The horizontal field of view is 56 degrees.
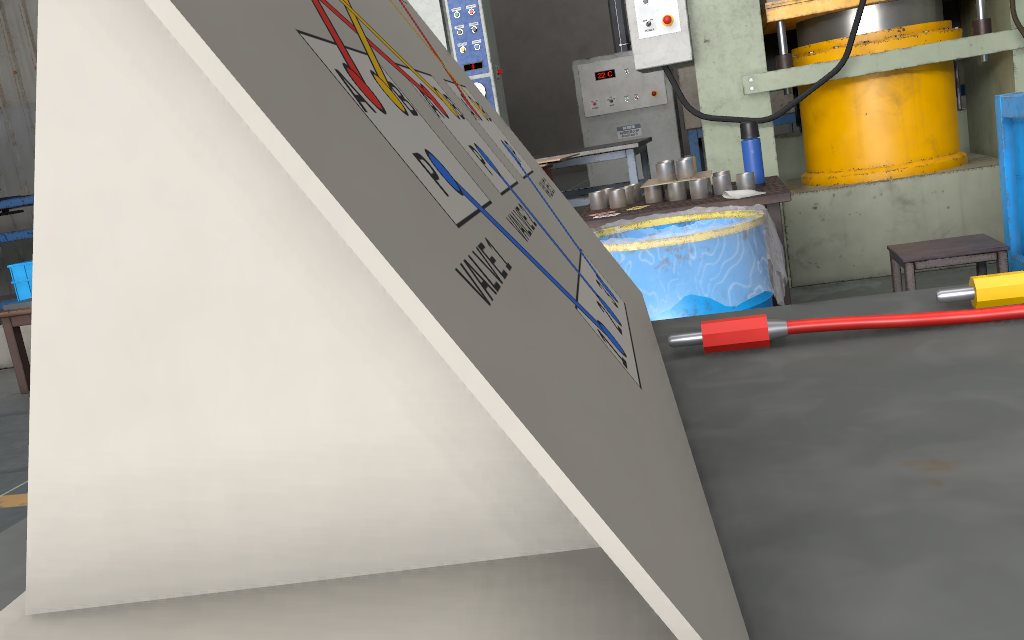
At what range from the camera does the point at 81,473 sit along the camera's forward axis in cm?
24.7

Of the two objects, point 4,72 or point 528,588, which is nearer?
point 528,588

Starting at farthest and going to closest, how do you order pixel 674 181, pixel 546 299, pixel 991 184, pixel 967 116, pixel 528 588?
pixel 967 116, pixel 991 184, pixel 674 181, pixel 546 299, pixel 528 588

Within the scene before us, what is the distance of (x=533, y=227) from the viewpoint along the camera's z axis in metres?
0.329

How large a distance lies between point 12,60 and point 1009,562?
9.183 metres

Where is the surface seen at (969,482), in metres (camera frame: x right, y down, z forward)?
(0.118, 0.042, 0.248)

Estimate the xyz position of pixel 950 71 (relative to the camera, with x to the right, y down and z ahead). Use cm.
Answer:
(211.1, -119.6, 462.2)

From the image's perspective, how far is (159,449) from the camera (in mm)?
244

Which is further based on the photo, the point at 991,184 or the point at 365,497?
the point at 991,184

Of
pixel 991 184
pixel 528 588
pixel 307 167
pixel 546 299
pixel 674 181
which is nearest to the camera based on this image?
pixel 307 167

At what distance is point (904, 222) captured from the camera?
14.982 ft

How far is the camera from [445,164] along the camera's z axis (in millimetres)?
257

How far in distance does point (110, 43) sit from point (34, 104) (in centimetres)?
896.4

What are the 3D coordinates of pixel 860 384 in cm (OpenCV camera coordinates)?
(12.5, 2.3, 34.4)

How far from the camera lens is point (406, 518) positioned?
0.793 feet

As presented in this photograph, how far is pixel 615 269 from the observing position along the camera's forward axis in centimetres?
51.4

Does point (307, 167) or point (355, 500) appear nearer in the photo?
point (307, 167)

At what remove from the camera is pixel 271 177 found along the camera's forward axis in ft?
0.747

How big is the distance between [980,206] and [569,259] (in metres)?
4.685

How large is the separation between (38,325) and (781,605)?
0.188 meters

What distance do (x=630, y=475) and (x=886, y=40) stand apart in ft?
15.666

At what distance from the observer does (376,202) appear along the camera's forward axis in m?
0.164

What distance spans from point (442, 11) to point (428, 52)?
491.5cm
